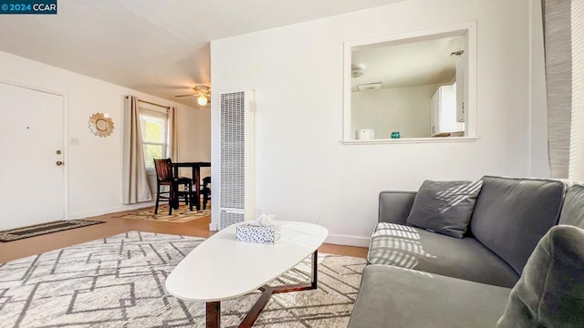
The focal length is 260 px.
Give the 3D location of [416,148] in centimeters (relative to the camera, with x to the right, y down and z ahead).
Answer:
(119, -15, 251)

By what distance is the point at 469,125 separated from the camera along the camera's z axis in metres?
2.34

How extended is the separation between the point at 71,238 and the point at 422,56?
5.01 m

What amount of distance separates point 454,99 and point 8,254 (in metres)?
5.50

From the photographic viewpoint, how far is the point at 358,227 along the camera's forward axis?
269cm

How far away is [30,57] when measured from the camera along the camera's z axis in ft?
11.9

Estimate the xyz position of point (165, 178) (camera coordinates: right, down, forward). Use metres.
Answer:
(-2.23, 0.25, 4.61)

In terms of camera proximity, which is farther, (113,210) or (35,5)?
(113,210)

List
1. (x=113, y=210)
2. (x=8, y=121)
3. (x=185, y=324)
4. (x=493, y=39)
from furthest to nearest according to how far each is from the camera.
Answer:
(x=113, y=210) → (x=8, y=121) → (x=493, y=39) → (x=185, y=324)

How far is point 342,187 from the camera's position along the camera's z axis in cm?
274

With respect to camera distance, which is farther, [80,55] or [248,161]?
[80,55]

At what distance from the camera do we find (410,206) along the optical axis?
6.44 ft

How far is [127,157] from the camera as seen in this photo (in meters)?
4.90

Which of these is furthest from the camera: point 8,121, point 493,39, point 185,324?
point 8,121

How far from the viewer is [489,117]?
2.29 metres

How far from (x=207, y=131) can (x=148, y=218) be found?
3.27 meters

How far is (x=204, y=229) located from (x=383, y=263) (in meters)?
2.65

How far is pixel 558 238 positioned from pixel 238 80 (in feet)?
10.5

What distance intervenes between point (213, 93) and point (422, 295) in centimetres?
316

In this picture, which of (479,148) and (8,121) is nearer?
(479,148)

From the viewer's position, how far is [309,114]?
2867 mm

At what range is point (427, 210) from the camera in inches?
68.6

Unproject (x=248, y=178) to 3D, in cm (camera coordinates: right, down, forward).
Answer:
(-50, 16, 301)
